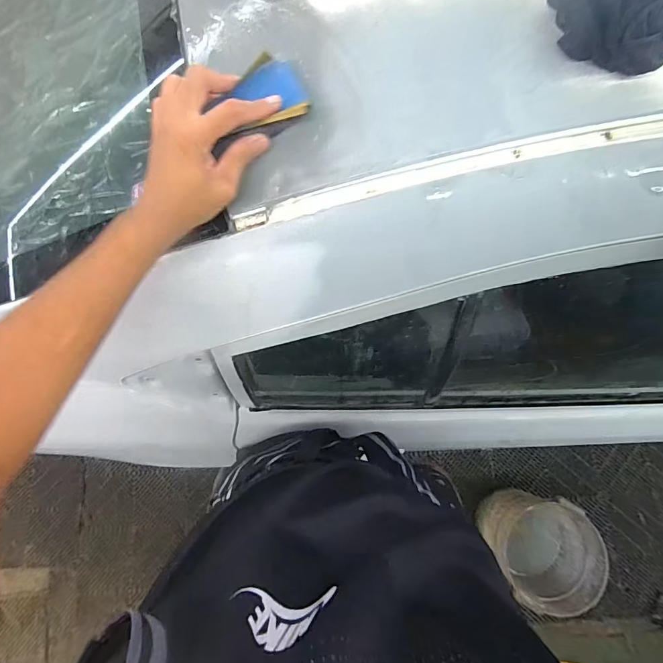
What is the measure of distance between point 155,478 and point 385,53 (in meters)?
1.614

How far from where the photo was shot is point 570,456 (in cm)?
162.1

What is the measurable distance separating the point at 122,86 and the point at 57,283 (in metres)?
0.272

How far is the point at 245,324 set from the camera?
0.449 metres

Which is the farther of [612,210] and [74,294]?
[612,210]

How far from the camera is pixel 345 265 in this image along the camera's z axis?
380mm

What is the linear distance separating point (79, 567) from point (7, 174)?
1.557m

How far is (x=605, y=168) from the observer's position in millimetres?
324

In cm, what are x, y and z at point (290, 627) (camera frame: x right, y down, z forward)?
(-2.4, 16.2, 23.6)

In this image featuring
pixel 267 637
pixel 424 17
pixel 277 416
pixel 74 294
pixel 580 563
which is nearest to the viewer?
pixel 267 637

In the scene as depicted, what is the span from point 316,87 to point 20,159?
406mm

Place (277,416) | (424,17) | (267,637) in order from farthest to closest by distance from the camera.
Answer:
1. (277,416)
2. (424,17)
3. (267,637)

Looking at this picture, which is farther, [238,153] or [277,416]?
[277,416]

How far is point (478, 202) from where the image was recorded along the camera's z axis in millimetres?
341

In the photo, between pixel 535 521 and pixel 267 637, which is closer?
pixel 267 637

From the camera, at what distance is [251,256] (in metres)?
0.381

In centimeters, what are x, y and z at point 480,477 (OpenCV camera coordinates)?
(56.7, 55.1, 163.8)

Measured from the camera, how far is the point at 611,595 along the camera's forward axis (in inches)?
60.37

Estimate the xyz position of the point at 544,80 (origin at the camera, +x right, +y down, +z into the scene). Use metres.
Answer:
(0.175, -0.208, 0.324)

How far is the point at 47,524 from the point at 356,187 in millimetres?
1779

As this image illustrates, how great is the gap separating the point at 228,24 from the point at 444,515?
52.7 cm

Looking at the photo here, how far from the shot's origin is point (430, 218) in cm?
35.0

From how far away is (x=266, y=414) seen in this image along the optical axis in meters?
0.723
